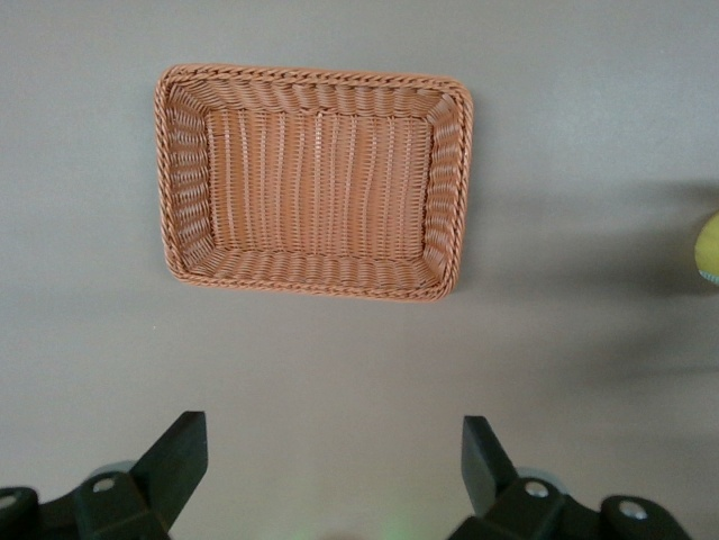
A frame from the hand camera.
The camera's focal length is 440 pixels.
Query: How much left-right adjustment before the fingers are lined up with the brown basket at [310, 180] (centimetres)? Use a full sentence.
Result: I need to move sideways to line up with the brown basket at [310, 180], and the move is 5.5 centimetres to the left.
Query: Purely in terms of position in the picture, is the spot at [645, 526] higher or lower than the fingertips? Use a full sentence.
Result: In the picture, the spot at [645, 526] appears lower than the fingertips.
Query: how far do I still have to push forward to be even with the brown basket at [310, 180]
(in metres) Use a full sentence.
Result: The approach-axis offset between the TCP and the brown basket at [310, 180] is 0.387 metres.
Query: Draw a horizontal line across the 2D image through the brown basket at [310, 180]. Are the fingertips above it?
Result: No.
